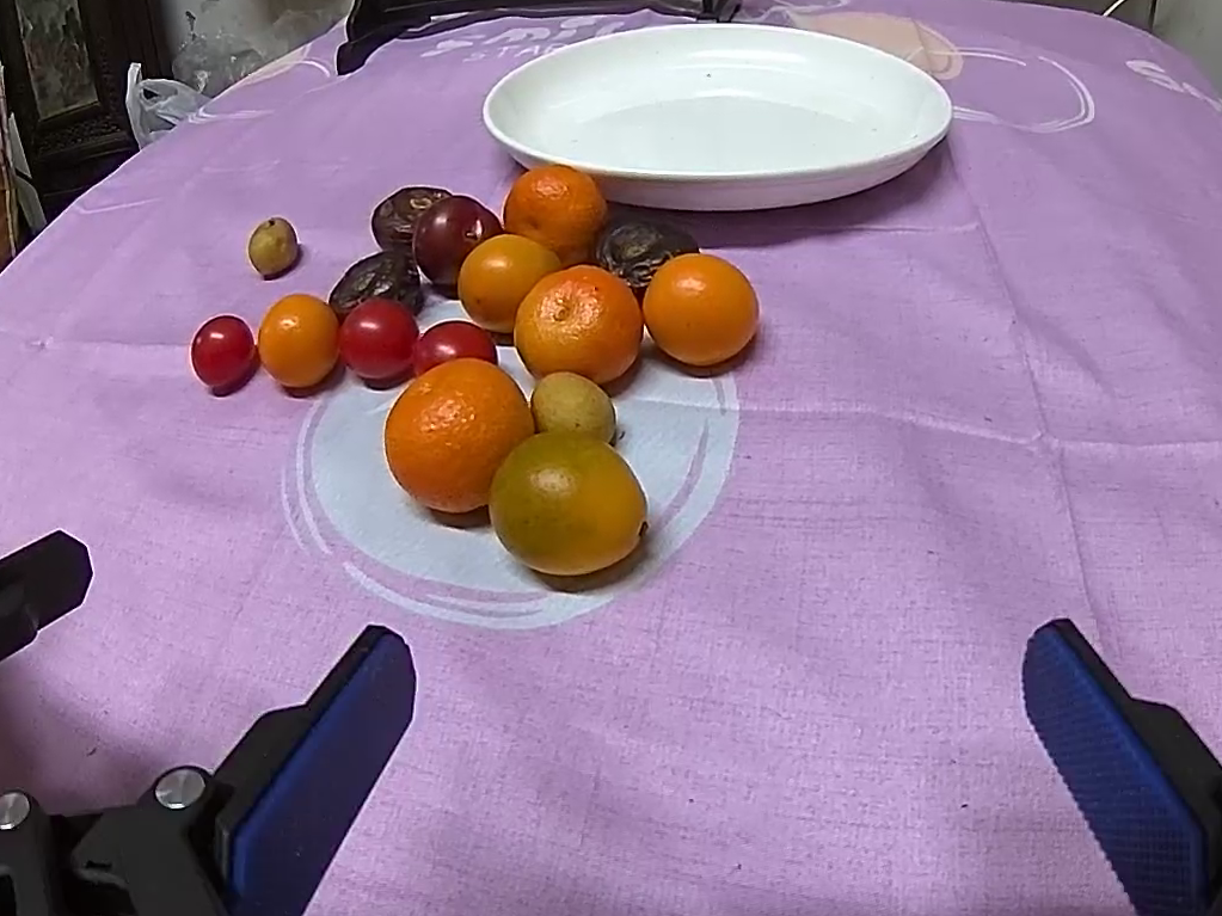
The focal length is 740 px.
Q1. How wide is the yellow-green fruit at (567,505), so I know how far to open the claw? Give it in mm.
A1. roughly 41 millimeters

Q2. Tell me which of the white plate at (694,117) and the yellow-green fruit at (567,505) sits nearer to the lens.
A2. the yellow-green fruit

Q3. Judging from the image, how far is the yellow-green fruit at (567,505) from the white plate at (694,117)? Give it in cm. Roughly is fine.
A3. roughly 30 centimeters

